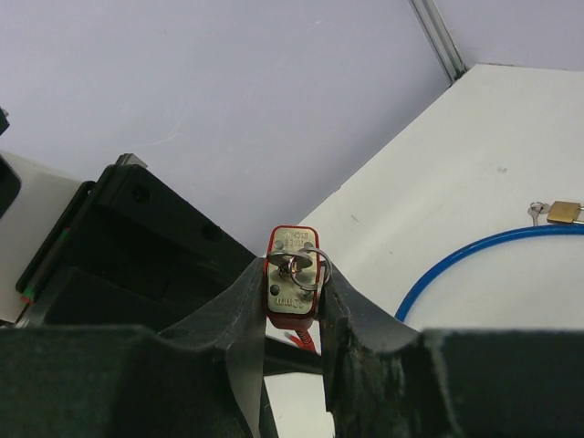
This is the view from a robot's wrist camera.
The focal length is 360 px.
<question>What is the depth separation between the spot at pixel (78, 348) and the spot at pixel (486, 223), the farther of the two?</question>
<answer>46.2 cm</answer>
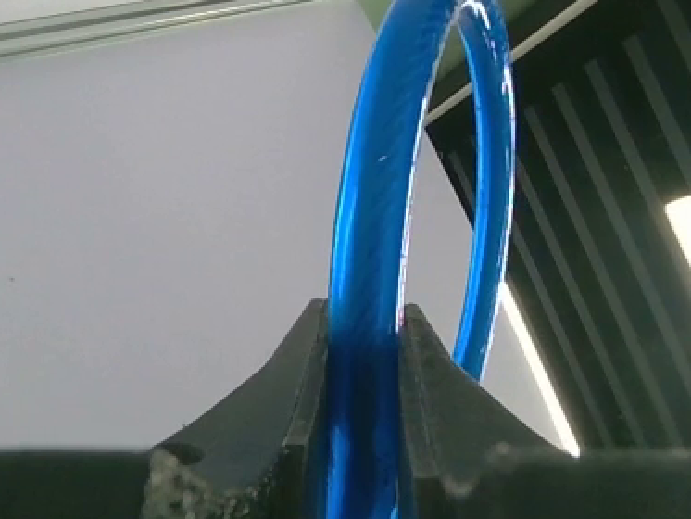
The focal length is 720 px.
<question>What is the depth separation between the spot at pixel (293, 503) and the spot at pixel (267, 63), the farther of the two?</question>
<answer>88.7 cm</answer>
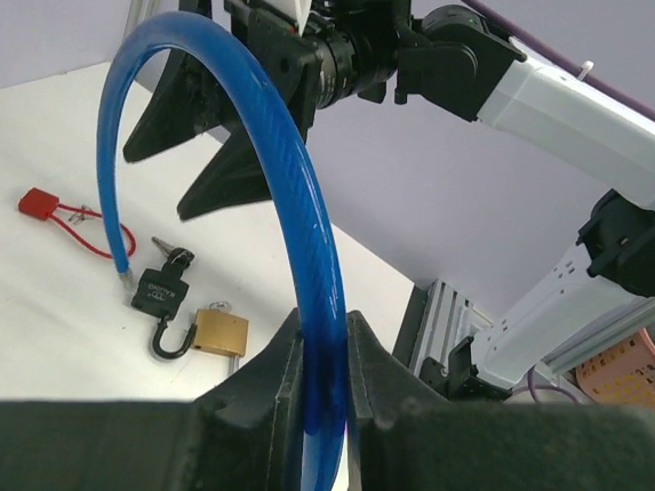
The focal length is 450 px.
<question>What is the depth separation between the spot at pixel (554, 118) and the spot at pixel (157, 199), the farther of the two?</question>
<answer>33.1 cm</answer>
